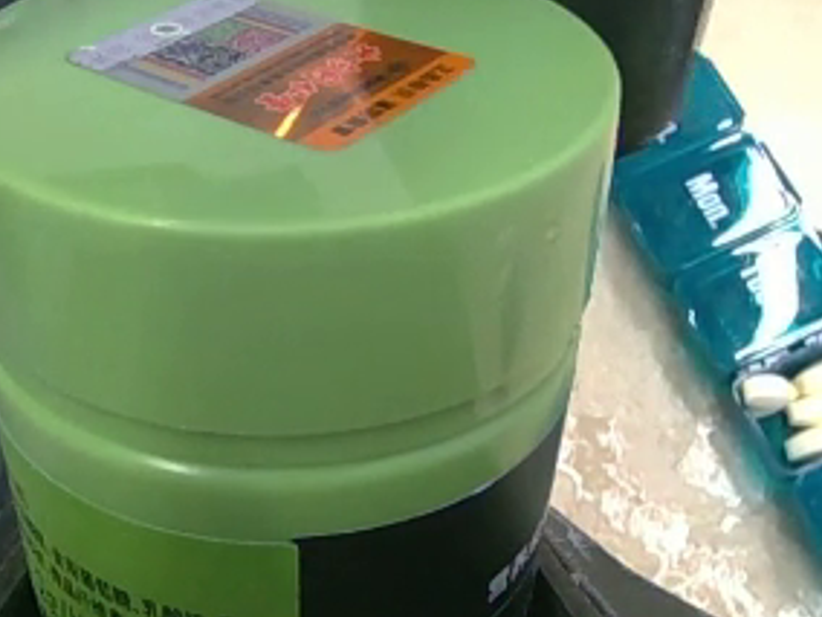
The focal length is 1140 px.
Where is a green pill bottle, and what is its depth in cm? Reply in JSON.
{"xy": [282, 195], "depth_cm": 6.6}
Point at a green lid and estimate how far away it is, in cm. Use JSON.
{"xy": [183, 267], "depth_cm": 6.5}
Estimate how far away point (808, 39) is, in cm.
32.5
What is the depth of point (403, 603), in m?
0.086
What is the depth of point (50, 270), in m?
0.069
